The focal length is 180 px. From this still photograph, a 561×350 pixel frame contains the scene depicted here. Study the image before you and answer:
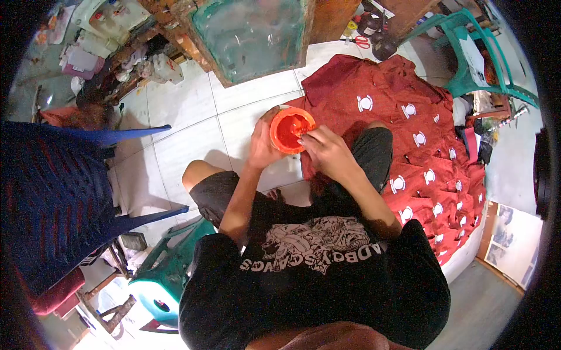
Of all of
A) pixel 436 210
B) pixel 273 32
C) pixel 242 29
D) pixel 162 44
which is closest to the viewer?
pixel 242 29

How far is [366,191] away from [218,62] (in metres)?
0.634

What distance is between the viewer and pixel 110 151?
0.770 metres

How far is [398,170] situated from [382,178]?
262 mm

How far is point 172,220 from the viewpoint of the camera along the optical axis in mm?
816

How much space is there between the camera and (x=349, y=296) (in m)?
0.360

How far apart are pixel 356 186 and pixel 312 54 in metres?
0.712

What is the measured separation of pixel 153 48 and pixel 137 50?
0.097 metres

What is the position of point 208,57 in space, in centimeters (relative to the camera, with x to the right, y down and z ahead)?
(-22.9, -40.7, 49.7)

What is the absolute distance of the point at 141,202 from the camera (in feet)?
2.658

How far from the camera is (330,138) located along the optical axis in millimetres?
333

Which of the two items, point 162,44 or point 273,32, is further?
point 162,44

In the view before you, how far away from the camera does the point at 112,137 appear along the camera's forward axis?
76.3 cm

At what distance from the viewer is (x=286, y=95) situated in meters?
0.743

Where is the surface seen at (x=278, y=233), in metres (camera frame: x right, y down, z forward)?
(0.009, 0.127, 0.370)

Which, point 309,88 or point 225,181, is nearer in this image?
point 225,181

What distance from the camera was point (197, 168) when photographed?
49.3 cm

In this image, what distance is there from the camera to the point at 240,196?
44.7 cm

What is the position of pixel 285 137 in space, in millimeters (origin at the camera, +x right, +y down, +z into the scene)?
(29, -92, 447)

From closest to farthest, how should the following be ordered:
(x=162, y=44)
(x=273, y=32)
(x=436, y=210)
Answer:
(x=273, y=32) < (x=162, y=44) < (x=436, y=210)

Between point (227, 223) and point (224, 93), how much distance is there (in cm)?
59.6

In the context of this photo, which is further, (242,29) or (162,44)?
(162,44)

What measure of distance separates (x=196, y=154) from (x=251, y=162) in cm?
45.0
